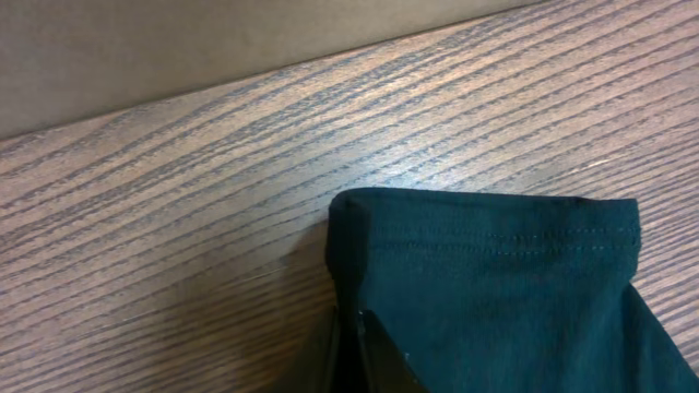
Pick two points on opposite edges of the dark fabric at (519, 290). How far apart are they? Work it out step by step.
Real size: about 12.3 cm
Opposite edges: (336, 290), (635, 290)
Size in pixels = 635 - 336 = 299 px
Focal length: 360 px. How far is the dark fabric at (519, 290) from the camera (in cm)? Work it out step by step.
Depth = focal length * real size / size in pixels = 360 * 12.3 / 299 = 14.8 cm
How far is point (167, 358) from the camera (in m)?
0.128
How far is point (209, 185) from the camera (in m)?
0.144
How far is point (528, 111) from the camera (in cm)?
15.9
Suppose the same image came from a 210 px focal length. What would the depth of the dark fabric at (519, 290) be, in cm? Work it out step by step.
Depth = focal length * real size / size in pixels = 210 * 12.3 / 299 = 8.6 cm
